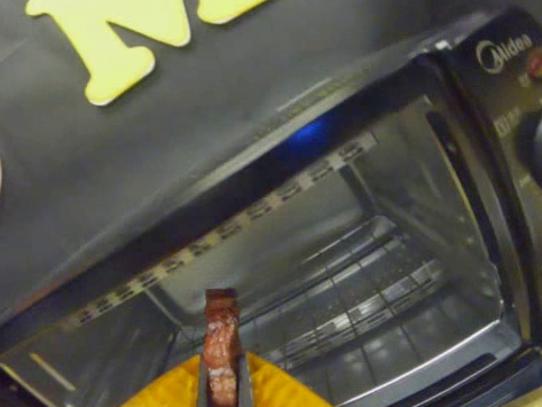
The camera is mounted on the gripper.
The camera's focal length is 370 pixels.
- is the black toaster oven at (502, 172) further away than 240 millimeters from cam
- No
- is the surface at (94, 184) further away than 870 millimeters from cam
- No
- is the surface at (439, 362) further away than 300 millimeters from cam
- No
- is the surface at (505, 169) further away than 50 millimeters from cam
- Yes
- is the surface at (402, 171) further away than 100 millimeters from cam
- Yes
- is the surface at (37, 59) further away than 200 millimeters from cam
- Yes
